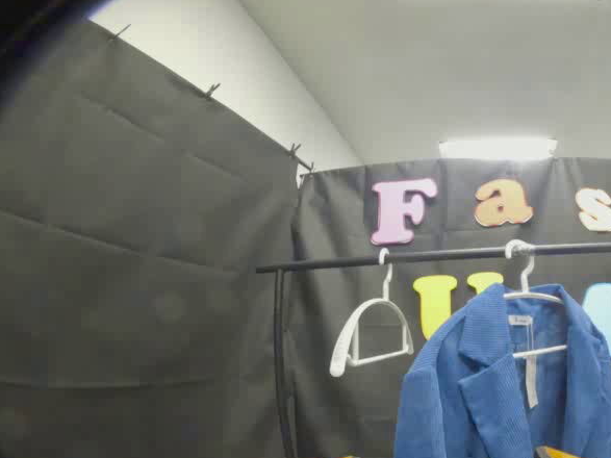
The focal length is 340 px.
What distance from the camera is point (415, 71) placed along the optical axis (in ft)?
7.126

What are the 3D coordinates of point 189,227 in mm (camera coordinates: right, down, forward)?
(-393, -22, 1073)

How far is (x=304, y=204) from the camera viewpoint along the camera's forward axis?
5.208ft

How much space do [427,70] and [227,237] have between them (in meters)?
1.970

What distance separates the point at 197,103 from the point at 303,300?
3.251 feet

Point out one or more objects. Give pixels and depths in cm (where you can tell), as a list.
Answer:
- empty white hanger [371, 330]
- blue corduroy jacket [489, 438]: 27.7 cm

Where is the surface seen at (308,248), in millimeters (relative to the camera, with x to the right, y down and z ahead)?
(13, 92, 1434)

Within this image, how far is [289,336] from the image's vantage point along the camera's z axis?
49.00 inches

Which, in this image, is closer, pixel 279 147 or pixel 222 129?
pixel 222 129

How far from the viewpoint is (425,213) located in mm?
1316

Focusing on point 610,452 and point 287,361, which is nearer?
point 610,452

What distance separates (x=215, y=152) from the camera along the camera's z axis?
1.245 meters

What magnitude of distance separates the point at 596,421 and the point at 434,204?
1140 mm

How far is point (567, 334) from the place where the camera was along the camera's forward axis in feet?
1.251

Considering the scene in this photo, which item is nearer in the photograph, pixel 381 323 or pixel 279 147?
pixel 381 323

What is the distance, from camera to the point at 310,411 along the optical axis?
1074 mm

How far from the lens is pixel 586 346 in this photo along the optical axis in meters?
0.345

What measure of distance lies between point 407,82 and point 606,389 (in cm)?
258.1
